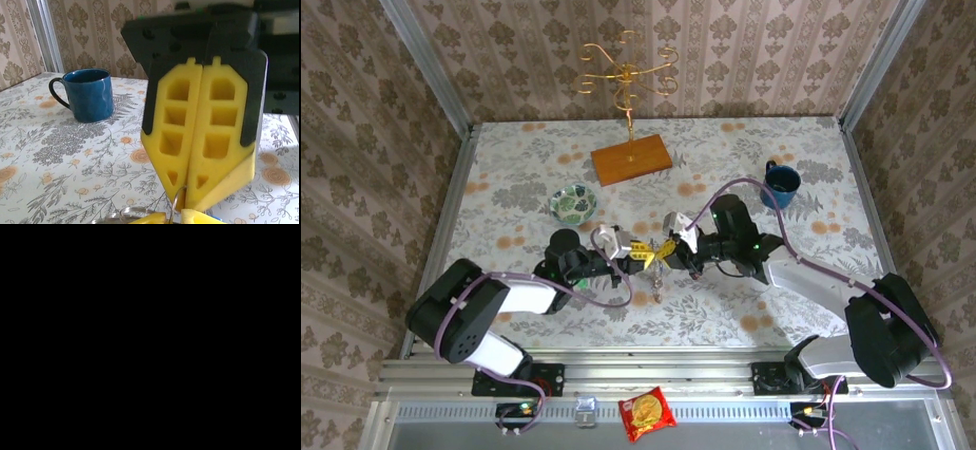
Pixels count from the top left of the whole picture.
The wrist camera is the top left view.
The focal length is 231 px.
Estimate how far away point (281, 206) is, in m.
0.285
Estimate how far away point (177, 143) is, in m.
0.107
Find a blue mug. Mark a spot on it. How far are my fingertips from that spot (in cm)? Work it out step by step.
Where the fingertips would meet: pixel (174, 222), depth ≈ 9.4 cm
Blue mug: pixel (91, 93), depth ≈ 41.9 cm
Forward = object depth - fingertip depth = 41.9 - 9.4 = 32.5 cm
Right of the fingertips ≈ -14.5 cm
Down from the fingertips ≈ -11.5 cm
Total distance = sqrt(forward^2 + right^2 + down^2) = sqrt(32.5^2 + (-14.5)^2 + (-11.5)^2) = 37.4 cm
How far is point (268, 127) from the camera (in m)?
0.445
